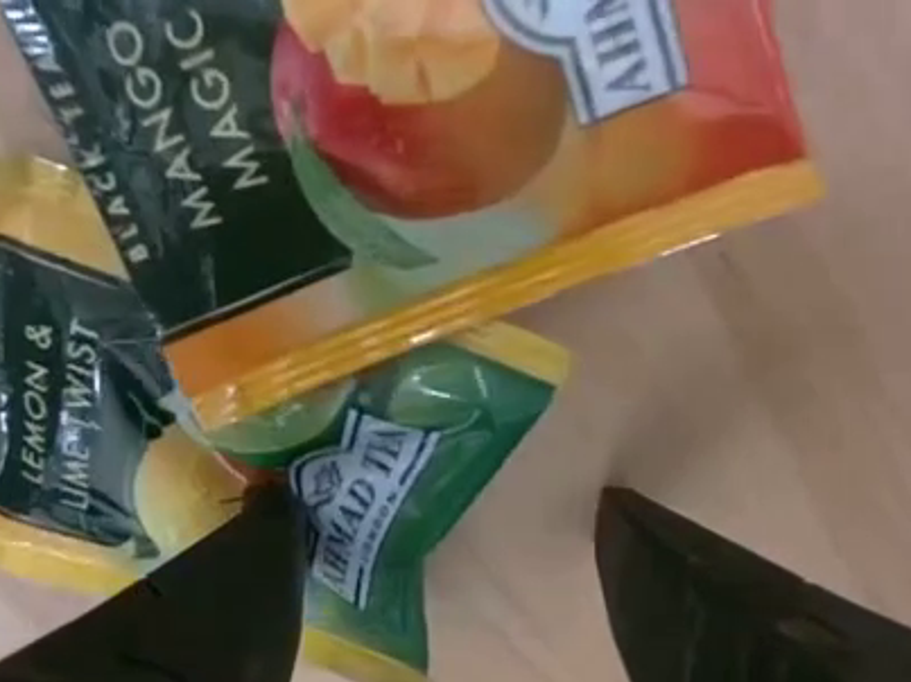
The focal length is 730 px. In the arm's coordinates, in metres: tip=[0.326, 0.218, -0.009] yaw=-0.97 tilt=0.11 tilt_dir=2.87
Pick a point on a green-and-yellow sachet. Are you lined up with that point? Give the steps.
Green-and-yellow sachet: pixel (394, 502)
Spot straight below the gripper: (460, 523)
Error right in the picture ≈ -0.009 m
Error up in the picture ≈ 0.011 m
Picture right, in the arm's axes = (cos(yaw), sin(yaw)) = (cos(-0.97), sin(-0.97)) = (0.565, -0.825)
Picture up, in the arm's axes = (-sin(yaw), cos(yaw)) = (0.825, 0.565)
Move = error right * picture right + error up * picture up = -0.009 * (0.565, -0.825) + 0.011 * (0.825, 0.565) = (0.004, 0.014) m
Target = tip + move = (0.326, 0.218) + (0.004, 0.014) = (0.330, 0.232) m
Length of the move = sqrt(0.004^2 + 0.014^2) = 0.015 m
Lined up (within 0.02 m)? 0.015 < 0.02, so yes
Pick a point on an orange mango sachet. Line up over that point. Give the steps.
Orange mango sachet: pixel (462, 156)
Spot straight below the gripper: (460, 523)
Error right in the picture ≈ -0.003 m
Error up in the picture ≈ 0.053 m
Picture right, in the arm's axes = (cos(yaw), sin(yaw)) = (cos(-0.97), sin(-0.97)) = (0.565, -0.825)
Picture up, in the arm's axes = (-sin(yaw), cos(yaw)) = (0.825, 0.565)
Move = error right * picture right + error up * picture up = -0.003 * (0.565, -0.825) + 0.053 * (0.825, 0.565) = (0.042, 0.032) m
Target = tip + move = (0.326, 0.218) + (0.042, 0.032) = (0.368, 0.250) m
Length of the move = sqrt(0.042^2 + 0.032^2) = 0.053 m
Lined up already (within 0.02 m)? 0.053 >= 0.02, so no
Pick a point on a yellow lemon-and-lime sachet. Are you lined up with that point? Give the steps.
Yellow lemon-and-lime sachet: pixel (44, 430)
Spot straight below the gripper: (460, 523)
Error right in the picture ≈ -0.057 m
Error up in the picture ≈ 0.018 m
Picture right, in the arm's axes = (cos(yaw), sin(yaw)) = (cos(-0.97), sin(-0.97)) = (0.565, -0.825)
Picture up, in the arm's axes = (-sin(yaw), cos(yaw)) = (0.825, 0.565)
Move = error right * picture right + error up * picture up = -0.057 * (0.565, -0.825) + 0.018 * (0.825, 0.565) = (-0.017, 0.057) m
Target = tip + move = (0.326, 0.218) + (-0.017, 0.057) = (0.309, 0.275) m
Length of the move = sqrt((-0.017)^2 + 0.057^2) = 0.059 m
Lined up (within 0.02 m)? 0.059 >= 0.02, so no
